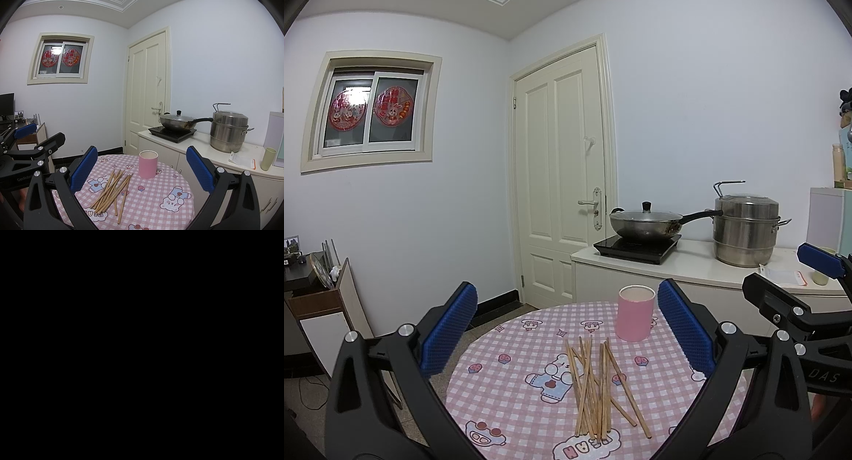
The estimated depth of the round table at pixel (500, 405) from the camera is 27 cm.
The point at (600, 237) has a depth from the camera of 136 cm.
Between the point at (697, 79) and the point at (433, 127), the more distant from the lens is the point at (433, 127).
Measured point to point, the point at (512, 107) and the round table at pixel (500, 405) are 196 cm apart.
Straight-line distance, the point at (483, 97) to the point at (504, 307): 182 cm.
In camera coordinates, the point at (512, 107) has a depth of 167 cm.
